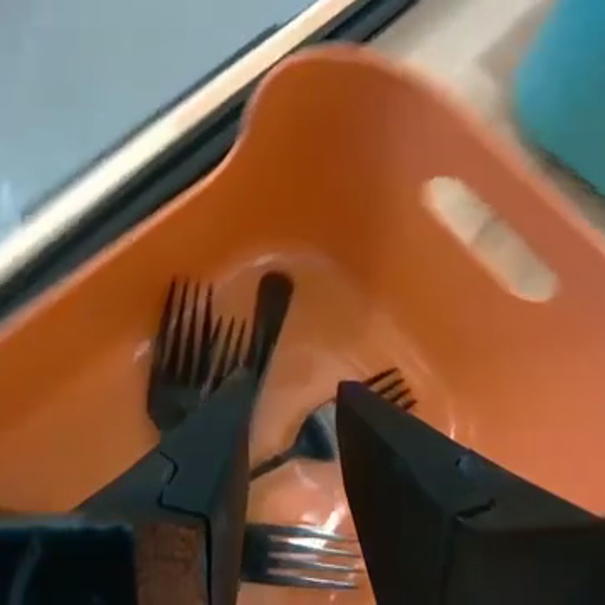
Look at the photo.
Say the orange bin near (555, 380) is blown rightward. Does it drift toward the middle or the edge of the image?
the edge

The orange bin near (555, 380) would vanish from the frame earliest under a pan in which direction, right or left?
left

